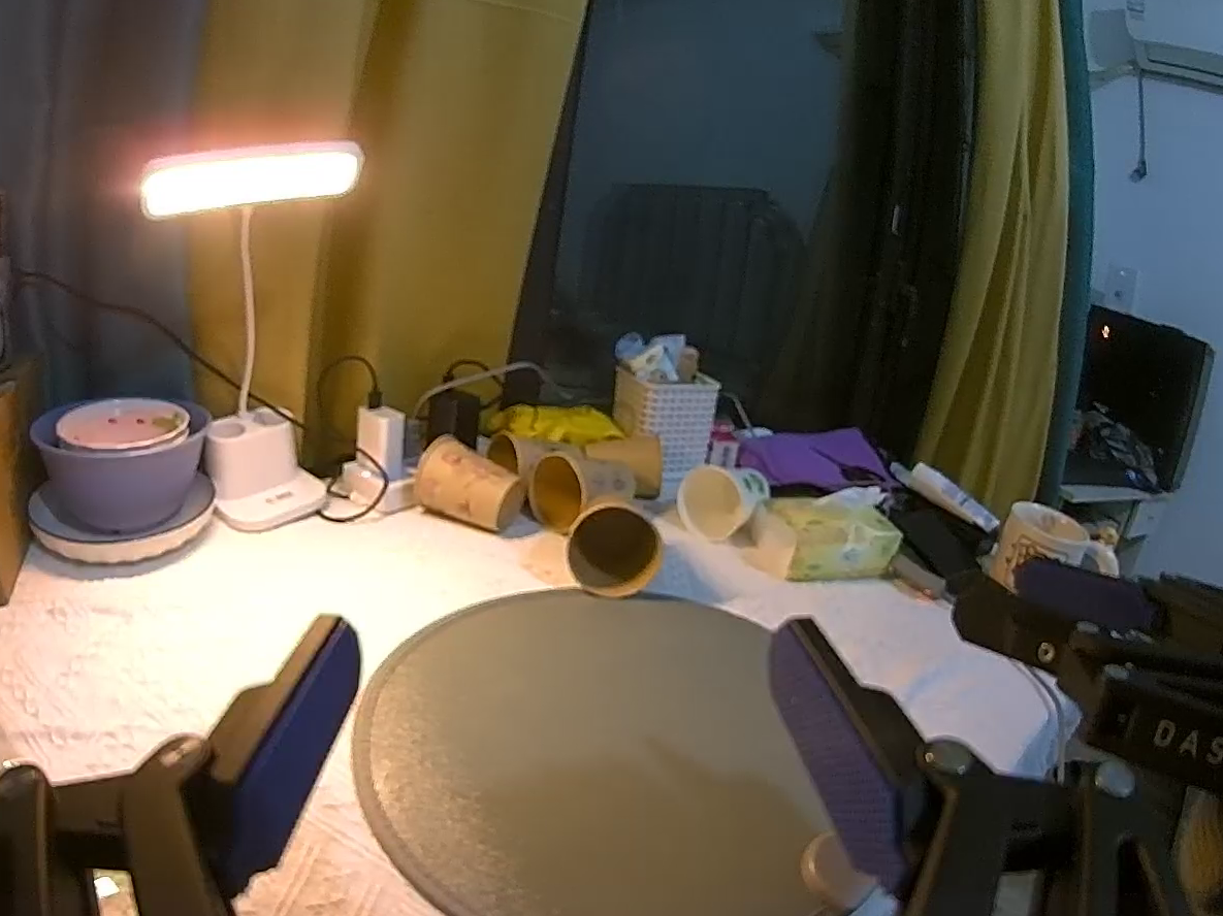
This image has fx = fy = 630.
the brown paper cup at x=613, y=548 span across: 3 inches
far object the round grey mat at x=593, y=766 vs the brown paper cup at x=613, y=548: the brown paper cup
